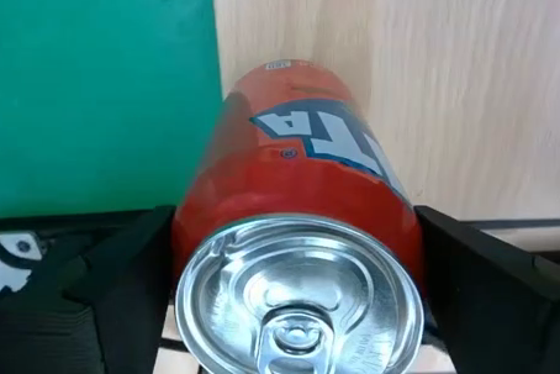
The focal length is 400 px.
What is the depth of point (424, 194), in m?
0.20
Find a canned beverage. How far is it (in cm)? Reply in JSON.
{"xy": [296, 225], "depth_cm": 7.7}
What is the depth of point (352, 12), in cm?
16.6
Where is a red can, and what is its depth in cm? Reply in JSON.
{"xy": [294, 159], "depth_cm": 8.7}
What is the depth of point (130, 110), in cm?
23.1
